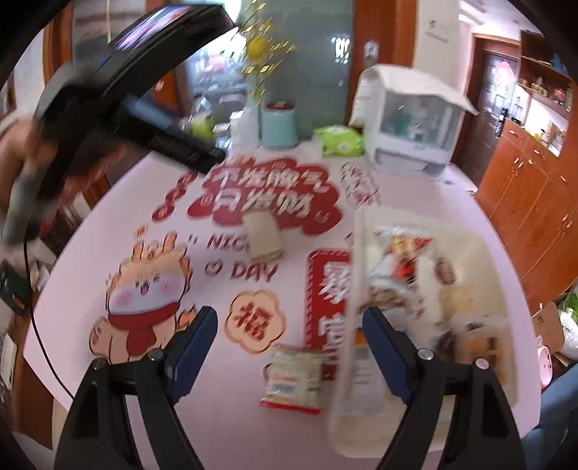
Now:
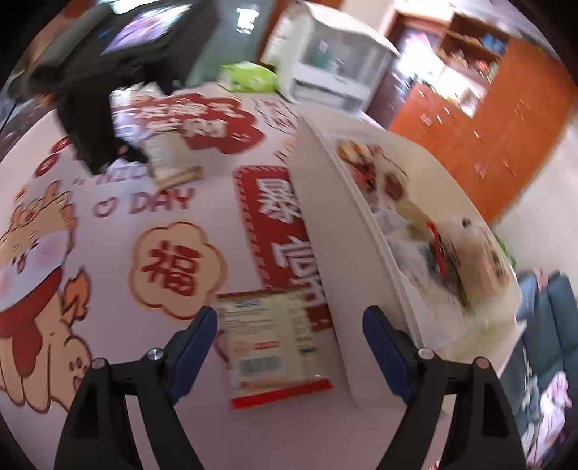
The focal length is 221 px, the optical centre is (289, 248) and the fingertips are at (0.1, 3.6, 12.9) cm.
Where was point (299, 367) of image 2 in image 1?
[303, 396]
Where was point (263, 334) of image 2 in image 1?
[291, 373]
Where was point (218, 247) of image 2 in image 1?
[284, 313]
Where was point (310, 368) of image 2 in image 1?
[310, 399]
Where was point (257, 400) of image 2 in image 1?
[274, 405]
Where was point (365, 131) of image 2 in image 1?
[416, 221]
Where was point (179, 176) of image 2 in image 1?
[266, 255]
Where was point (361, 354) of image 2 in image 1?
[343, 401]
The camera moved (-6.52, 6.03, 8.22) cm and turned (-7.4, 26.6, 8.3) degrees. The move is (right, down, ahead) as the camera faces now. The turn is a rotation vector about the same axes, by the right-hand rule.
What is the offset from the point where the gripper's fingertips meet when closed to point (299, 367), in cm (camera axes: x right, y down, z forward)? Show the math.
In image 1: (303, 396)
Lens distortion: too large to triangulate
Depth by eye: about 12.5 cm
Right of the camera: about 0.6 cm
Down from the camera: about 7.5 cm
From the fingertips = (right, down, depth) - fingertips = (0.6, 7.5, 12.5) - (0.1, 3.6, 12.9) = (0.5, 3.9, -0.4) cm
If I closed now, would that point be between the fingertips? no
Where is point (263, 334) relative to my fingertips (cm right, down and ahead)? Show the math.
In image 1: (291, 373)
Lens distortion: too large to triangulate
Depth by eye: about 13.1 cm
Right of the camera: about -1.6 cm
Down from the camera: about 5.4 cm
From the fingertips = (right, down, depth) - fingertips = (-1.6, 5.4, 13.1) - (0.1, 3.6, 12.9) = (-1.7, 1.8, 0.2) cm
If I closed now, would that point be between the fingertips? maybe
